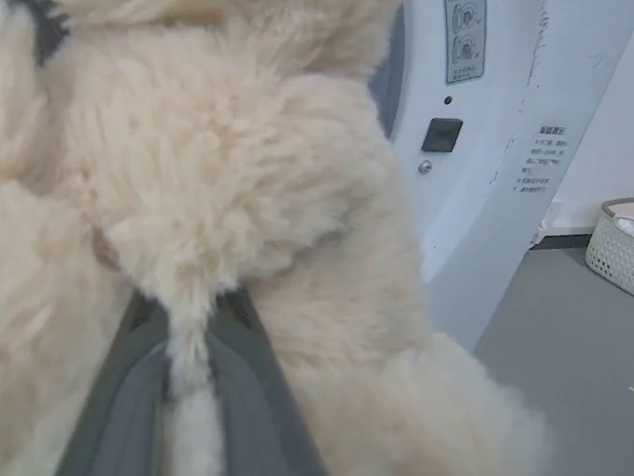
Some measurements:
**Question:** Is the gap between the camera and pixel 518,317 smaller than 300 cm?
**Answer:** Yes

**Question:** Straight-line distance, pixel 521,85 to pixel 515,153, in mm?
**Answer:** 43 mm

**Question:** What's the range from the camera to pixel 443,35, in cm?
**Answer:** 28.2 cm

